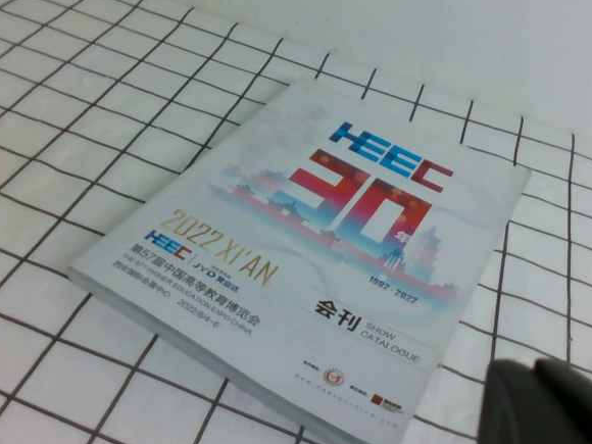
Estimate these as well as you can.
**The surface at (195, 228) vs the surface at (71, 4): is the first one nearer the camera? Return a boolean.**
true

**the depth at the surface at (19, 87), in cm?**
48.7 cm

**Estimate the distance between the camera and the surface at (125, 30). I need it in cm.**
57.2 cm

**Is the surface at (558, 10) located more distant from the camera compared to the surface at (216, 178)? Return a boolean.**
true

**How far off is the surface at (212, 324) from whoever took this picture, in cm?**
33.8 cm

